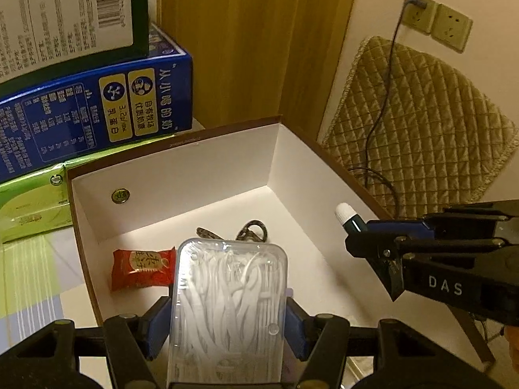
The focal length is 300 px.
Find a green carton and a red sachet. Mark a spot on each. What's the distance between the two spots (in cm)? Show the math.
Green carton: pixel (42, 33), depth ≈ 17.4 cm
Red sachet: pixel (141, 267), depth ≈ 28.5 cm
Gap across the image ≈ 21.9 cm
Depth gap = 28.5 - 17.4 = 11.1 cm
Total distance = √(gap across the image² + depth gap²) = √(21.9² + 11.1²) = 24.6 cm
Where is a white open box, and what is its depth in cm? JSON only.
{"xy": [169, 185], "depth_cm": 32.0}
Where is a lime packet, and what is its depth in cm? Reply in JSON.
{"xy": [22, 208], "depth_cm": 28.5}
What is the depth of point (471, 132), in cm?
41.1
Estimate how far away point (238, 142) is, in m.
0.321
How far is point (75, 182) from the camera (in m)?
0.253
